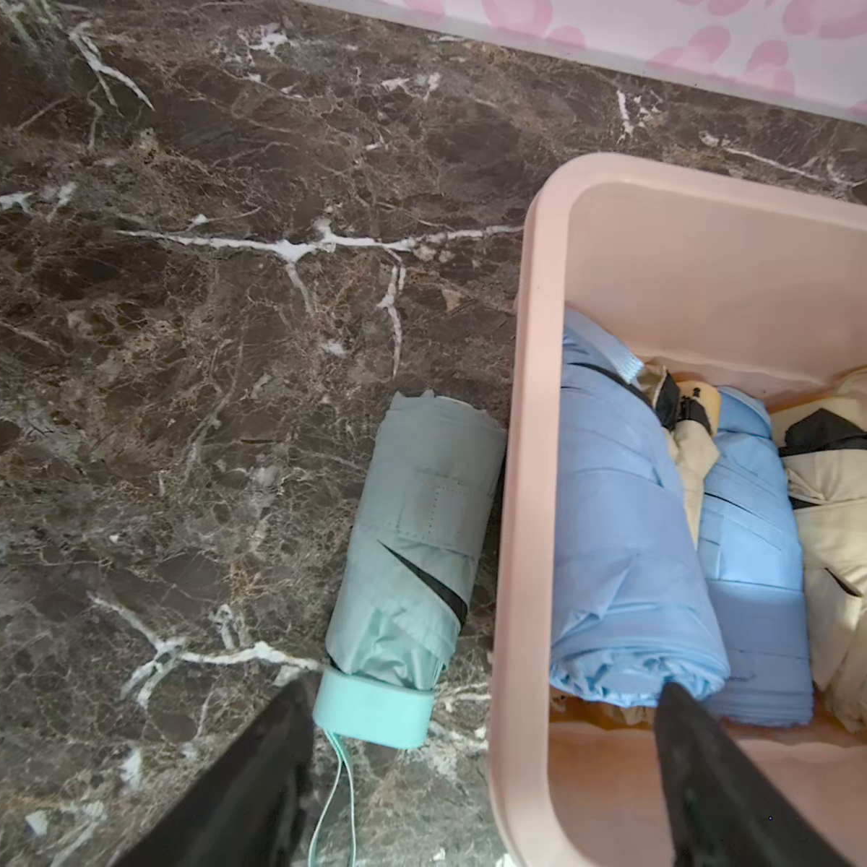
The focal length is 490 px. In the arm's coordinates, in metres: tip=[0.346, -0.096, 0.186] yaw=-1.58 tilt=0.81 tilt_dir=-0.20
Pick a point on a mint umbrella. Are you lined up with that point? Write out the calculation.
Mint umbrella: pixel (412, 548)
Going straight down, the gripper lands at: (423, 648)
Offset right in the image ≈ -0.007 m
Offset up in the image ≈ 0.043 m
Image right, in the arm's axes = (cos(yaw), sin(yaw)) = (cos(-1.58), sin(-1.58)) = (-0.009, -1.000)
Image up, in the arm's axes = (-sin(yaw), cos(yaw)) = (1.000, -0.009)
Move = offset right × image right + offset up × image up = -0.007 × (-0.009, -1.000) + 0.043 × (1.000, -0.009) = (0.043, 0.007) m
Goal = tip + move = (0.346, -0.096) + (0.043, 0.007) = (0.389, -0.089) m
Length of the move = √(0.043² + 0.007²) = 0.044 m
Lined up (within 0.02 m)? 0.044 ≥ 0.02, so no
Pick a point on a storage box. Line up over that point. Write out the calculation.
Storage box: pixel (524, 375)
Going straight down, the gripper lands at: (423, 648)
Offset right in the image ≈ 0.018 m
Offset up in the image ≈ 0.080 m
Image right, in the arm's axes = (cos(yaw), sin(yaw)) = (cos(-1.58), sin(-1.58)) = (-0.009, -1.000)
Image up, in the arm's axes = (-sin(yaw), cos(yaw)) = (1.000, -0.009)
Move = offset right × image right + offset up × image up = 0.018 × (-0.009, -1.000) + 0.080 × (1.000, -0.009) = (0.080, -0.019) m
Goal = tip + move = (0.346, -0.096) + (0.080, -0.019) = (0.426, -0.115) m
Length of the move = √(0.080² + (-0.019)²) = 0.082 m
Already lined up (within 0.02 m)? 0.082 ≥ 0.02, so no
